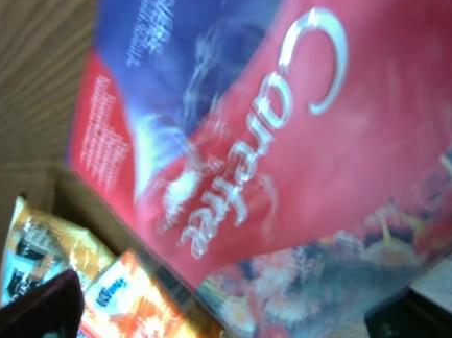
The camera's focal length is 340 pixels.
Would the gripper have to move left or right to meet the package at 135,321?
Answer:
left
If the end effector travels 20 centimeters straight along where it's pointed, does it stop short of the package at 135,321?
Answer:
no
